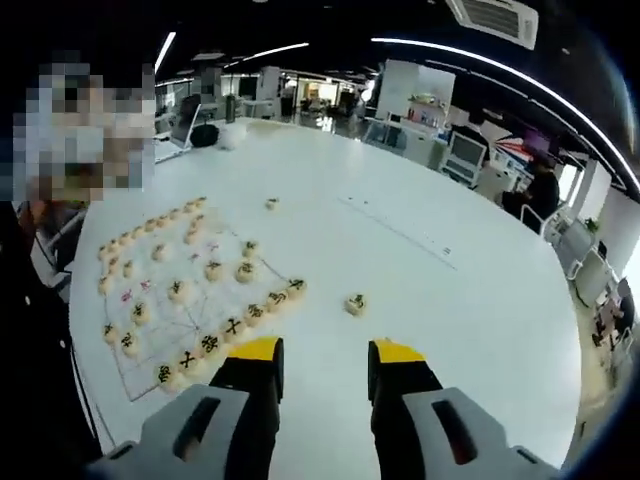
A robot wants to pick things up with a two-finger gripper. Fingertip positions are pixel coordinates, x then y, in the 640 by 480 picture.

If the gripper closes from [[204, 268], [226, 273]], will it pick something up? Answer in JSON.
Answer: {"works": true}

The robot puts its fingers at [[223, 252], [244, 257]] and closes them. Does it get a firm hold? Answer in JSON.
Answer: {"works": false, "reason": "misses"}

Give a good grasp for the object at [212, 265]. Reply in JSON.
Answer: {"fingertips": [[204, 262], [227, 282]]}

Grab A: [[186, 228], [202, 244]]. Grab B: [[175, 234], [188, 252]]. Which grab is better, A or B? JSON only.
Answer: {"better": "A", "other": "misses"}

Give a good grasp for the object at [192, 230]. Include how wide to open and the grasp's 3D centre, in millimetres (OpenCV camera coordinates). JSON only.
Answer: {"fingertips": [[185, 242], [201, 229]], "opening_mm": 38, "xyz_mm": [-210, -9, 290]}

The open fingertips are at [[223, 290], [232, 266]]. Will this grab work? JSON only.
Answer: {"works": false, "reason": "misses"}

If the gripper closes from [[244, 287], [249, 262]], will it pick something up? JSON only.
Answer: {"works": true}

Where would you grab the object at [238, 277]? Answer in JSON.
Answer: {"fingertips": [[228, 277], [264, 270]]}

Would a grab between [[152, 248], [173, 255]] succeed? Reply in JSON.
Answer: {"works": true}

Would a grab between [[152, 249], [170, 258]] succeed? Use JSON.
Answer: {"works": true}

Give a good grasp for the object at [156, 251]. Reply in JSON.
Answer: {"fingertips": [[151, 249], [172, 257]]}

